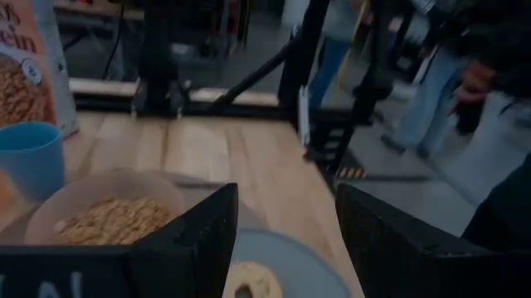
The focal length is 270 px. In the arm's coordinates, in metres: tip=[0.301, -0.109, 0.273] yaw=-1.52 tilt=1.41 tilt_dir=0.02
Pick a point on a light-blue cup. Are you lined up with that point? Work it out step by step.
Light-blue cup: at (31, 161)
Going straight down, the gripper lands: below the picture
Offset right in the picture ≈ -0.307 m
Offset up in the picture ≈ 0.227 m
Picture right, in the arm's axes = (cos(yaw), sin(yaw)) = (cos(-1.52), sin(-1.52)) = (0.051, -0.999)
Picture up, in the arm's axes = (-sin(yaw), cos(yaw)) = (0.999, 0.051)
Move = offset right * picture right + offset up * picture up = -0.307 * (0.051, -0.999) + 0.227 * (0.999, 0.051) = (0.211, 0.318) m
Target = tip + move = (0.301, -0.109) + (0.211, 0.318) = (0.512, 0.209) m
Length of the move = sqrt(0.211^2 + 0.318^2) = 0.382 m
Lined up (within 0.02 m)? 0.382 >= 0.02, so no
